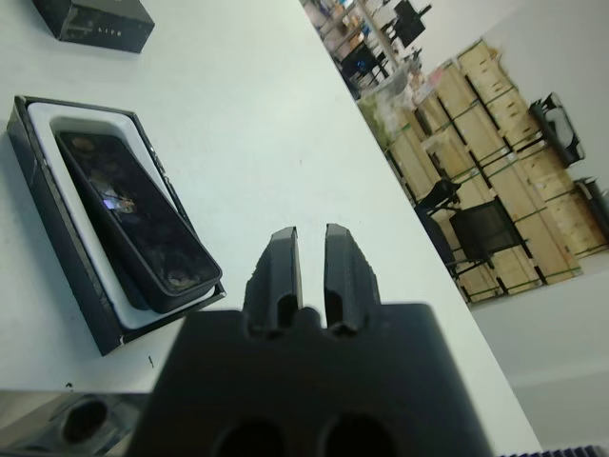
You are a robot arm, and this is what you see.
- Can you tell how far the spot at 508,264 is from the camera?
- It's about 242 cm away.
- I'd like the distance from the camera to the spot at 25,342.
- About 9 cm.
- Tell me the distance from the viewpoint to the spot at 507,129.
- The spot at 507,129 sits about 256 cm away.
